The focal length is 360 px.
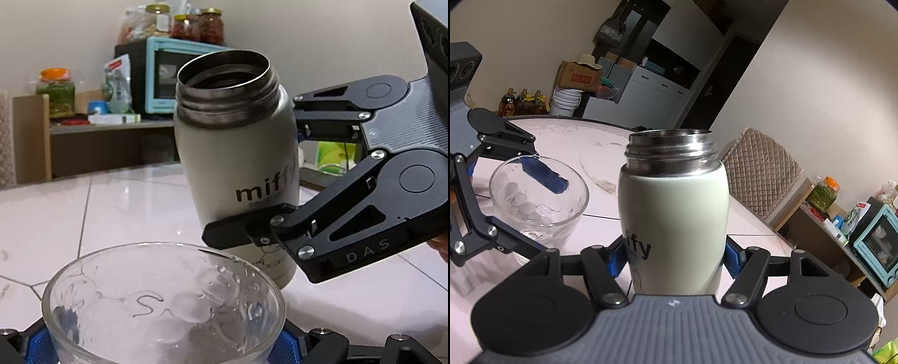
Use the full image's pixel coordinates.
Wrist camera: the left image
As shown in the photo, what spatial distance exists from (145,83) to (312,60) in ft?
2.005

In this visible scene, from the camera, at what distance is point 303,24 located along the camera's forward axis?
125.1cm

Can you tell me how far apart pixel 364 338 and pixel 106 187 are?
1.546ft

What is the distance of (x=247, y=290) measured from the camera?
0.399 ft

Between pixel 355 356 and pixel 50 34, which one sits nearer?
pixel 355 356

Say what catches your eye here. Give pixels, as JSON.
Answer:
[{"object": "glass bowl", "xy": [162, 319]}]

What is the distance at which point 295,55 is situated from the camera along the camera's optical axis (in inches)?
51.05

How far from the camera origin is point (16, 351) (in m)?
0.076

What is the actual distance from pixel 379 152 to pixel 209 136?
8.6 cm

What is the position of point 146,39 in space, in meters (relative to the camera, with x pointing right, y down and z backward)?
(-0.265, -0.526, -1.232)

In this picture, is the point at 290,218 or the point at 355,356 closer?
the point at 355,356

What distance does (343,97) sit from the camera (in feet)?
0.738

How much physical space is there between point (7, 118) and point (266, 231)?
3.861ft

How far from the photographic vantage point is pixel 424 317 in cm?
27.2

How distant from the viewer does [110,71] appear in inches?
50.59

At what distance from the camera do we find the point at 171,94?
1.351 m

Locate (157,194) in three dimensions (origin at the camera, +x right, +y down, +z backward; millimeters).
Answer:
(-103, 18, -562)

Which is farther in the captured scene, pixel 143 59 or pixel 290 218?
pixel 143 59
